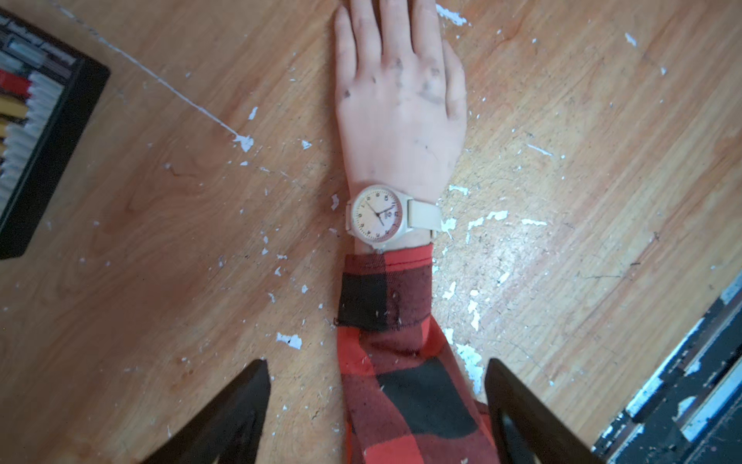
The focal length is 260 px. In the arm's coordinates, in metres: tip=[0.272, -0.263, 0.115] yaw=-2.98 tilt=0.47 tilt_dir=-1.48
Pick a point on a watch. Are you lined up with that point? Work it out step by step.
Watch: at (385, 213)
Going straight down, the gripper lands at: (372, 322)
Error right in the image: about 0.007 m
Error up in the image: about 0.057 m
Image right, in the arm's axes = (cos(yaw), sin(yaw)) = (cos(-2.98), sin(-2.98)) = (-0.987, -0.161)
Image up, in the arm's axes = (-sin(yaw), cos(yaw)) = (0.161, -0.987)
Move = error right * image right + error up * image up = 0.007 * (-0.987, -0.161) + 0.057 * (0.161, -0.987) = (0.002, -0.057) m
Target = tip + move = (0.272, -0.263) + (0.002, -0.057) = (0.274, -0.320) m
Length of the move = sqrt(0.002^2 + (-0.057)^2) = 0.057 m
Lined up (within 0.02 m)? 0.057 >= 0.02, so no
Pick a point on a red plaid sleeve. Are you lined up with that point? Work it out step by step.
Red plaid sleeve: at (416, 419)
Going straight down, the gripper lands at: (372, 322)
Error right in the image: about 0.023 m
Error up in the image: about -0.048 m
Image right, in the arm's axes = (cos(yaw), sin(yaw)) = (cos(-2.98), sin(-2.98)) = (-0.987, -0.161)
Image up, in the arm's axes = (-sin(yaw), cos(yaw)) = (0.161, -0.987)
Move = error right * image right + error up * image up = 0.023 * (-0.987, -0.161) + (-0.048) * (0.161, -0.987) = (-0.030, 0.044) m
Target = tip + move = (0.272, -0.263) + (-0.030, 0.044) = (0.242, -0.219) m
Length of the move = sqrt((-0.030)^2 + 0.044^2) = 0.053 m
Lined up (within 0.02 m)? 0.053 >= 0.02, so no
